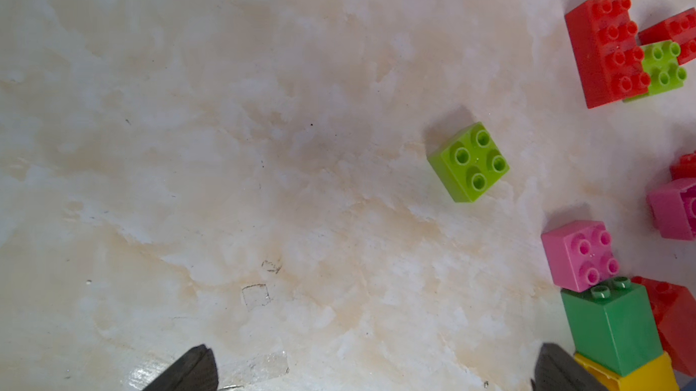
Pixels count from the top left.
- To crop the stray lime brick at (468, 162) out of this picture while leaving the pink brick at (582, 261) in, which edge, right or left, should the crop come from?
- left
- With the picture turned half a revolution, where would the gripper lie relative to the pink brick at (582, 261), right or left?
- right
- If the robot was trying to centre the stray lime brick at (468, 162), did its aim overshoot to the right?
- no
